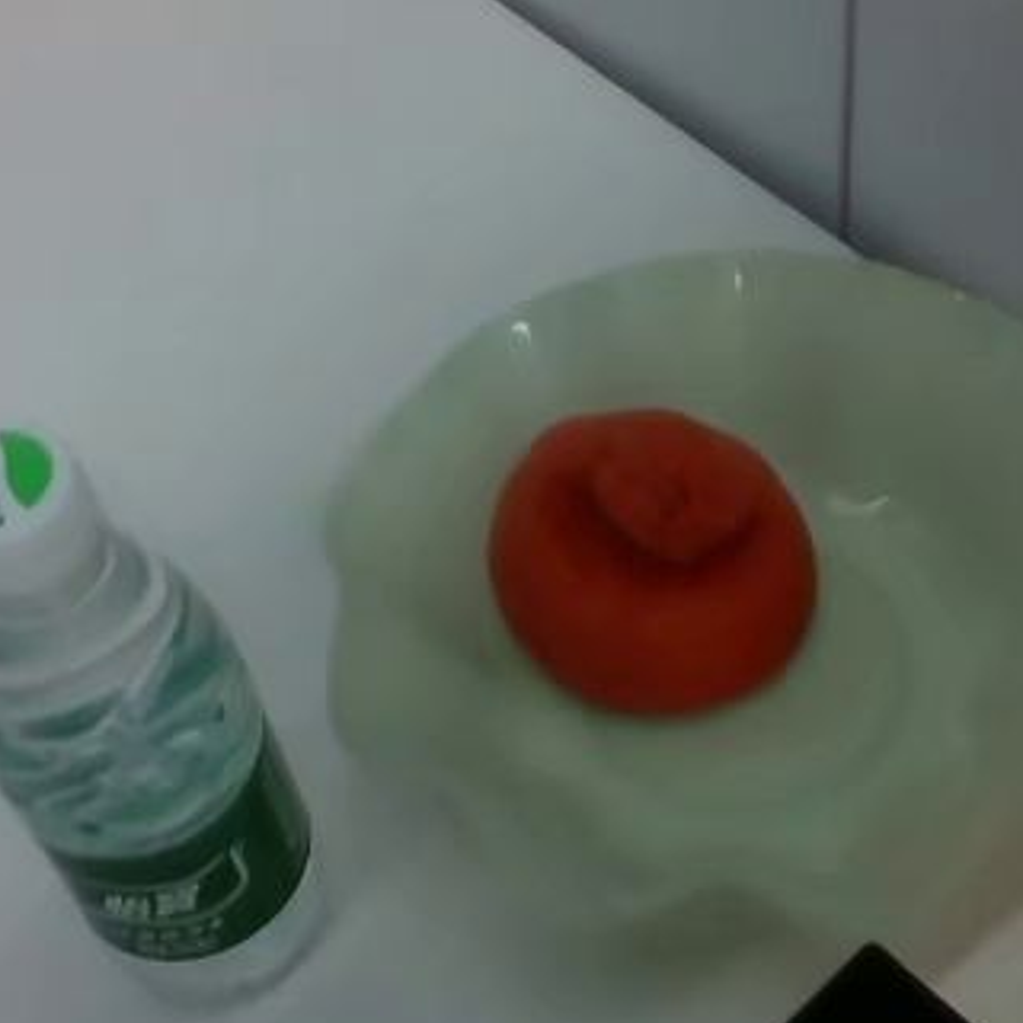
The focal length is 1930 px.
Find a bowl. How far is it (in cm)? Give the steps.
Pixel: (999, 640)
Edges: (708, 929), (783, 249)
Apparent size = √((783 − 708)² + (929 − 249)²) = 684 px
Real size ≈ 19.8 cm
Depth = focal length × real size ÷ apparent size = 1930 × 19.8 ÷ 684 = 55.9 cm
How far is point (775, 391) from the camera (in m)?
0.56
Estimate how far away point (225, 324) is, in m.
0.64
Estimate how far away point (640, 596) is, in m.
0.51
